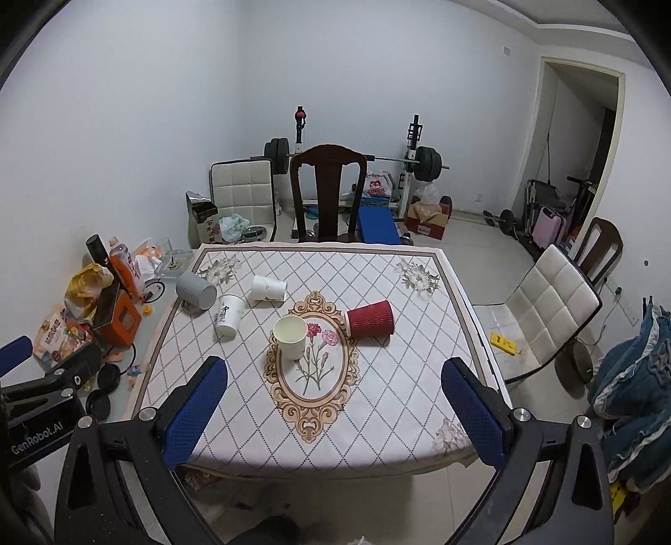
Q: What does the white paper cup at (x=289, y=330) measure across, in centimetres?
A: Looks like 6.9 centimetres.
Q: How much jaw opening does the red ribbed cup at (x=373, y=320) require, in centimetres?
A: 7.4 centimetres wide.
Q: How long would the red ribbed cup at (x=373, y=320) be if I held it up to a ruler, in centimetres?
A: 11.1 centimetres, roughly.
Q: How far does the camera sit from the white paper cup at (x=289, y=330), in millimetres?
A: I'd estimate 543 millimetres.
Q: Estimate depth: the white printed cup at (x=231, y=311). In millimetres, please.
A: Roughly 605 millimetres.
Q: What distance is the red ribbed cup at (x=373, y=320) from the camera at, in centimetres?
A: The camera is 59.0 centimetres from the red ribbed cup at (x=373, y=320).
